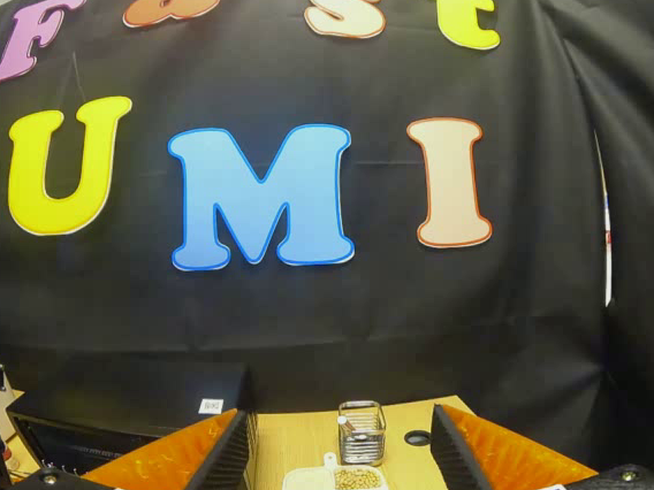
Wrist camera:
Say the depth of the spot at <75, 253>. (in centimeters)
The spot at <75, 253> sits about 61.3 cm away.
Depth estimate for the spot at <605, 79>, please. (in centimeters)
I'd say 67.3 cm.
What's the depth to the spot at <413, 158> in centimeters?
Depth: 70.6 cm.
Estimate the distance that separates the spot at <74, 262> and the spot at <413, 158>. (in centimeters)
Roughly 72.1 cm.
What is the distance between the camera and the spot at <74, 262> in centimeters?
Somewhere near 61.2 cm.
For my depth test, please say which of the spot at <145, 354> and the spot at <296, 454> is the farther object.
Looks like the spot at <145, 354>.
